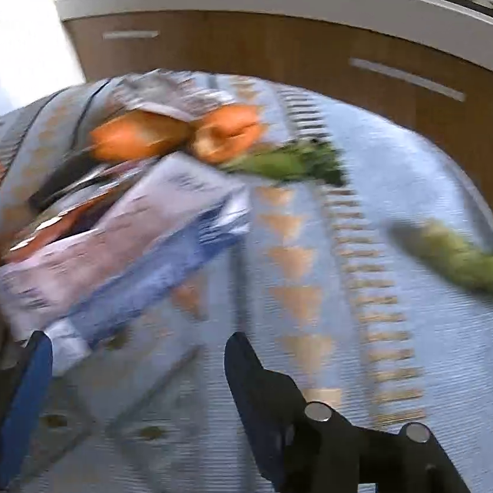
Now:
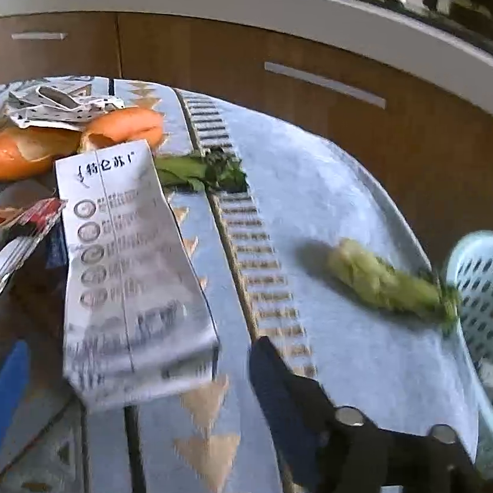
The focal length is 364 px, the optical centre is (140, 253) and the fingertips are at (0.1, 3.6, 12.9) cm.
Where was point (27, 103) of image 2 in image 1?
[142, 86]
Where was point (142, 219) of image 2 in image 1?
[252, 203]
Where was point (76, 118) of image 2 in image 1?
[185, 106]
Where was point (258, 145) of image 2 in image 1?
[352, 135]
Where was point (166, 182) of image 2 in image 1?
[272, 167]
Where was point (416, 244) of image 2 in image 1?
out of view
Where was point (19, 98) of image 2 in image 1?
[133, 82]
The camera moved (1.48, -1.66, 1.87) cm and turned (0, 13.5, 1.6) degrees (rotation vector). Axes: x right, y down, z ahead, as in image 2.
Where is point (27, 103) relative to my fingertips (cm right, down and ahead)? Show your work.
Match in image 1: (142, 86)
Lens distortion: too large to triangulate
Depth by eye: about 21.6 cm
Right of the camera: about -7.4 cm
Down from the camera: about -9.8 cm
Offset = (right, down, depth) - fingertips = (-7.4, -9.8, 21.6) - (0.1, 3.6, 12.9) = (-7.5, -13.4, 8.7) cm
Would the fingertips close on that exact spot? no
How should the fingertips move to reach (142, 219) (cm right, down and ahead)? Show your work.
Match in image 1: (252, 203)
Lens distortion: too large to triangulate
Depth by eye: about 15.9 cm
Right of the camera = (x - centre x) * depth / focal length = (142 - 140) * 15.9 / 364 = 0.1 cm
Down from the camera = (y - centre y) * depth / focal length = (219 - 253) * 15.9 / 364 = -1.5 cm
Offset = (right, down, depth) - fingertips = (0.1, -1.5, 15.9) - (0.1, 3.6, 12.9) = (0.0, -5.1, 3.0) cm
Would the fingertips close on that exact spot? no
